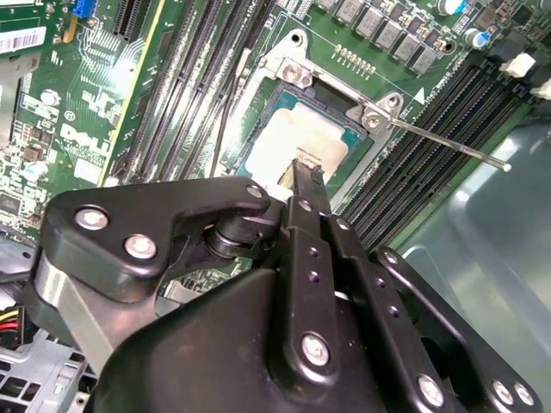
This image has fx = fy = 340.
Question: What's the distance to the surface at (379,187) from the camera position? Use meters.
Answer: About 0.190m from the camera.

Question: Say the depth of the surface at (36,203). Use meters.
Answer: Looks like 0.201m.

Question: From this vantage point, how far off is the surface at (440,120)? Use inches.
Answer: Roughly 6.7in.

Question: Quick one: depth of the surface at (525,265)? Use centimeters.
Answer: 14.2cm.

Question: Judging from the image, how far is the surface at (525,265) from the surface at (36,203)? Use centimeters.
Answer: Estimated: 25.6cm.

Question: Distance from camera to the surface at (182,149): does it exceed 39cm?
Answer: nope

